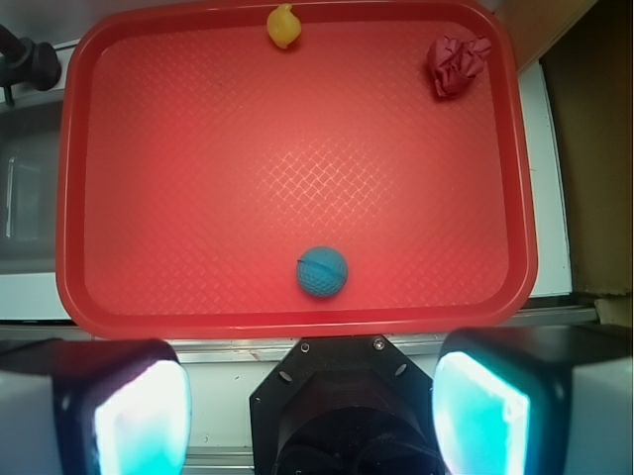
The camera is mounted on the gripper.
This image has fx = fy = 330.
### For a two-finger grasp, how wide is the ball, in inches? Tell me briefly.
About 1.6 in, judging by the image.

